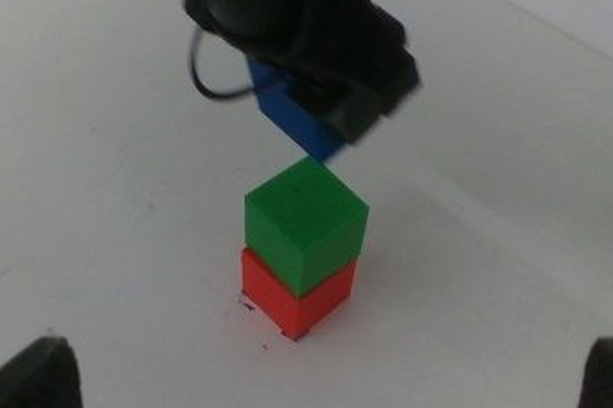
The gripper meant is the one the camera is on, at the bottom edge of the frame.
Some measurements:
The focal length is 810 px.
Prompt: The gripper tips — how far from the green cube at x=308, y=214? Answer in a sentence.
Response: The gap is 12.6 inches.

